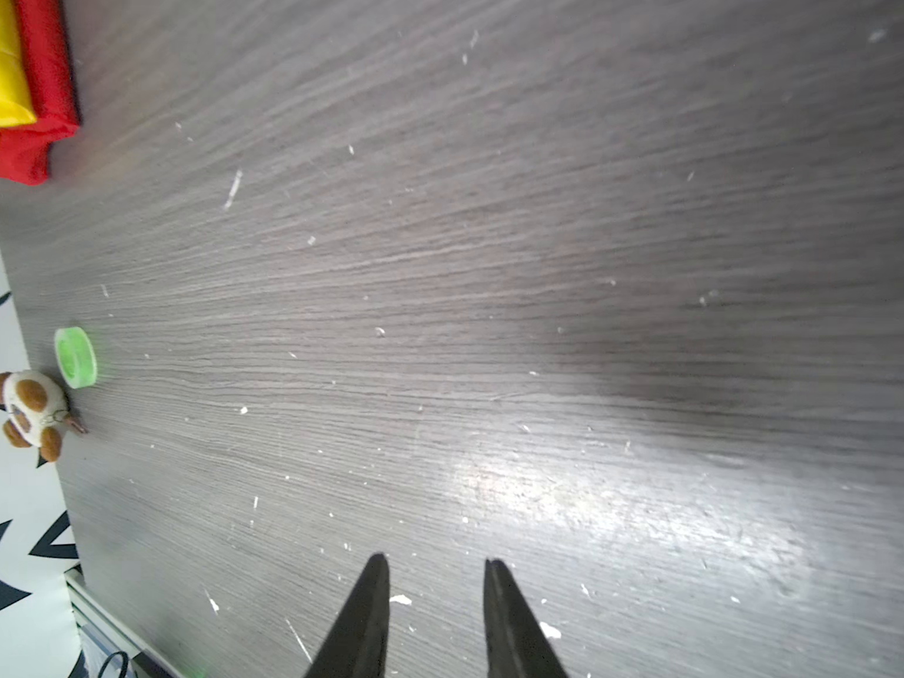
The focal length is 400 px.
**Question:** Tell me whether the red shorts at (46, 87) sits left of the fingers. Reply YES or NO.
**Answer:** YES.

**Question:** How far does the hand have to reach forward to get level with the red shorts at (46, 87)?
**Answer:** About 248 millimetres.

